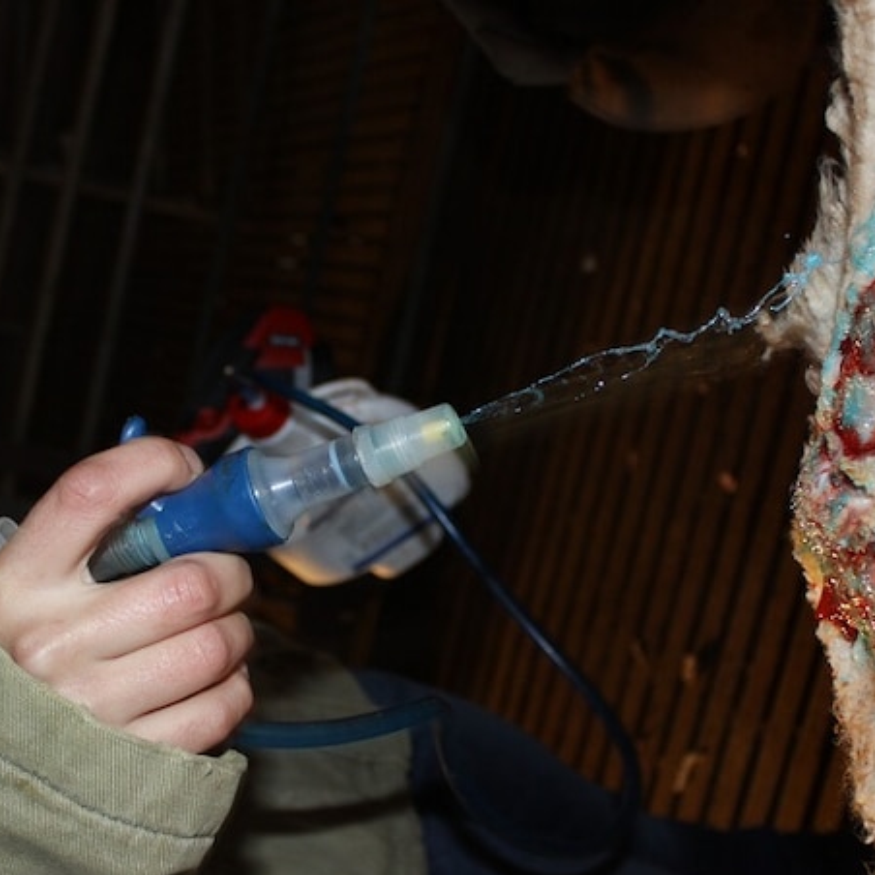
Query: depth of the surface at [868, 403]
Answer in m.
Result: About 0.353 meters.
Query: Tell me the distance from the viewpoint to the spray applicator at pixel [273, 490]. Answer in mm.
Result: I'd estimate 415 millimeters.
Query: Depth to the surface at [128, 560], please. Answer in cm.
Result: Roughly 41.5 centimeters from the viewpoint.
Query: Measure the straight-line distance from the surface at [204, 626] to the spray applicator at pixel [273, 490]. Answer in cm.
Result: About 4.4 centimeters.
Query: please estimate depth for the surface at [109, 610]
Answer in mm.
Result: 398 millimeters from the camera.
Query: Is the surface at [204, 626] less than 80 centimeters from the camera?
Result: yep
